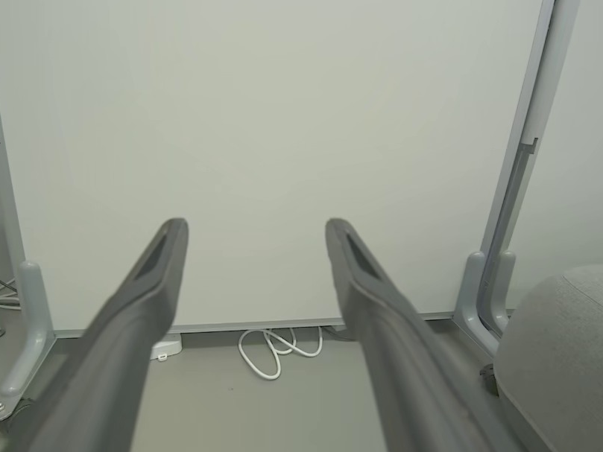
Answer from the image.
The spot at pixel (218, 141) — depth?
655mm or so.
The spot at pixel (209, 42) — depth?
587mm or so.
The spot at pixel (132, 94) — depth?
593mm or so.
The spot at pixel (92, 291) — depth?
725mm or so.
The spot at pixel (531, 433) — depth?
613mm or so.
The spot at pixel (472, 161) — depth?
780mm or so.
